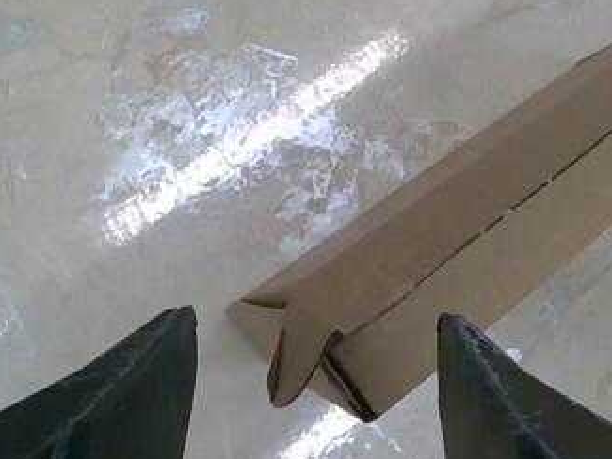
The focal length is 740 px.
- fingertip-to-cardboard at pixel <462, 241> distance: 2 inches
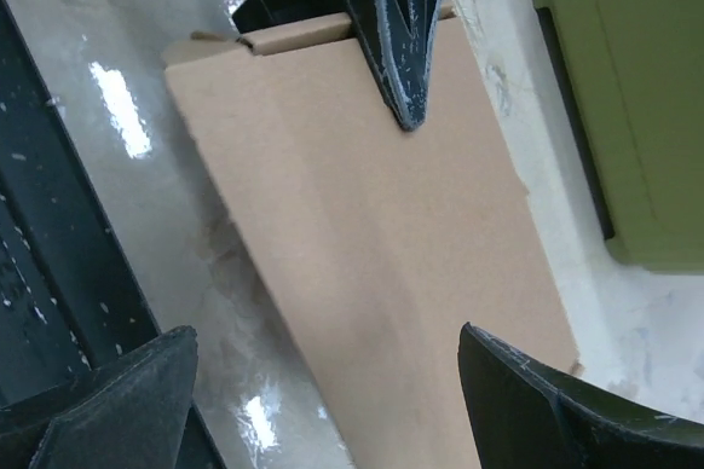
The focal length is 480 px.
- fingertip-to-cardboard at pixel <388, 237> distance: 2 inches
